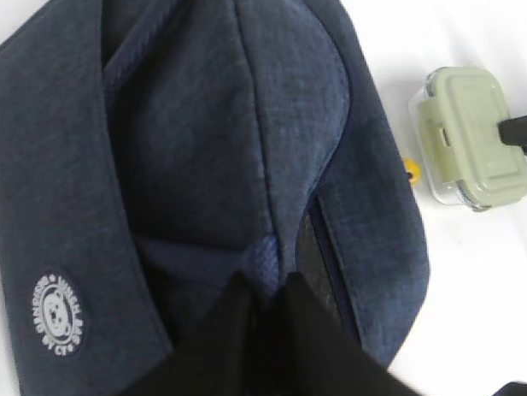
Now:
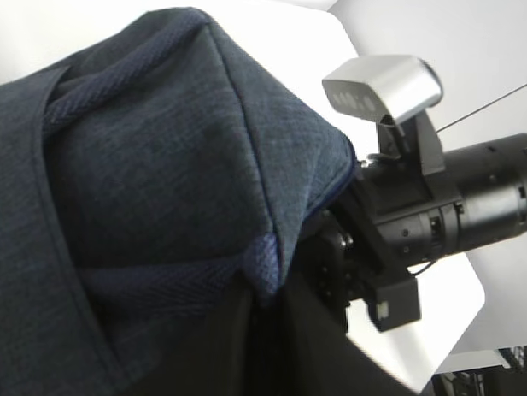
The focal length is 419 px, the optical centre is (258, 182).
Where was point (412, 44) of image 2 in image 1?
out of view
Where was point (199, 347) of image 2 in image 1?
on the gripper
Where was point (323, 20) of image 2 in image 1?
out of view
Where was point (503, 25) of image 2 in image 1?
out of view
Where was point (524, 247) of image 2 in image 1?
out of view
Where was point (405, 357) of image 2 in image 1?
out of view
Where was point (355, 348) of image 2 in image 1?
on the gripper
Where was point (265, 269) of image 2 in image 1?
moved
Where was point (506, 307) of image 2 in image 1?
out of view
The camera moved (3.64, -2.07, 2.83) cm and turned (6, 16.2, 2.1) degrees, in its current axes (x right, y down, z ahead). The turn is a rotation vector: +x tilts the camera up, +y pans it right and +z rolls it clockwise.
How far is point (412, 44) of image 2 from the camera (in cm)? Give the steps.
Same point in image 1: out of view, so can't triangulate
Depth by eye ≈ 80.8 cm
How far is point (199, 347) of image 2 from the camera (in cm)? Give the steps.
Same point in image 1: it moves with the camera, so can't triangulate
Depth by eye ≈ 7.7 cm
